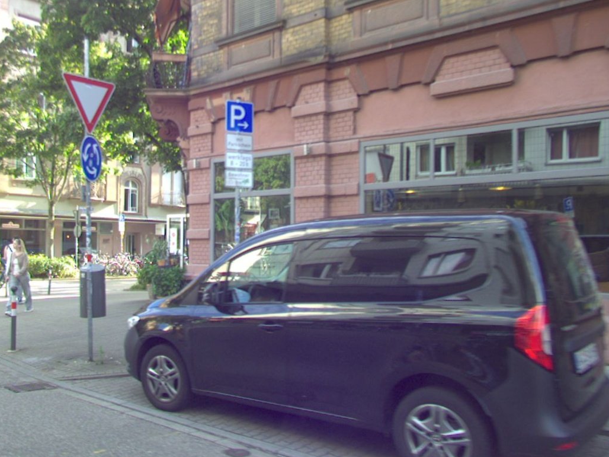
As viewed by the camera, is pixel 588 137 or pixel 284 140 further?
pixel 588 137

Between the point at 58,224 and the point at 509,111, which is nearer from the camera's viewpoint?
the point at 509,111

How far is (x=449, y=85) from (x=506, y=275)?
5.68m

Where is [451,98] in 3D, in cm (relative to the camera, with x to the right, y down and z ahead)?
(212, -185, 910)

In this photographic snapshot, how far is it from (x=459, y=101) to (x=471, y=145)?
5.12m

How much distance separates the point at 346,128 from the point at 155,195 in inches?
1213

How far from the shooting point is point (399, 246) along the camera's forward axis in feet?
14.2

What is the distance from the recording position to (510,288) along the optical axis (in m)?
3.88

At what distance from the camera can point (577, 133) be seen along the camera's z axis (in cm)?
1306

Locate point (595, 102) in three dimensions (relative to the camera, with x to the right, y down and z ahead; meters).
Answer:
(3.59, -1.53, 8.04)

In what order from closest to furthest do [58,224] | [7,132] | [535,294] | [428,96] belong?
[535,294] → [428,96] → [7,132] → [58,224]

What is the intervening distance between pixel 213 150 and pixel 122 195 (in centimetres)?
2706

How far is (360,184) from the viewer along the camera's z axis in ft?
32.3

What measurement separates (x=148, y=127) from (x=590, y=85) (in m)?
17.0

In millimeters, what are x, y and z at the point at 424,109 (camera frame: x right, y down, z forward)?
(1776, -1757, 9338)

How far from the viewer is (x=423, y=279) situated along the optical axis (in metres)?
4.09

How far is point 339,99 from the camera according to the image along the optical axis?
33.1 feet

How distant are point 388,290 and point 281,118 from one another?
275 inches

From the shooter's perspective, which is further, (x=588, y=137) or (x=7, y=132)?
(x=7, y=132)

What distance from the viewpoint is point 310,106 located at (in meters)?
10.3

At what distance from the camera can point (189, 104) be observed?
11998 mm

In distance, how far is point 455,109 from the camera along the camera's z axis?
9086 mm

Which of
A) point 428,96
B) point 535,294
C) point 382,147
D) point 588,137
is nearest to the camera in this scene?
point 535,294
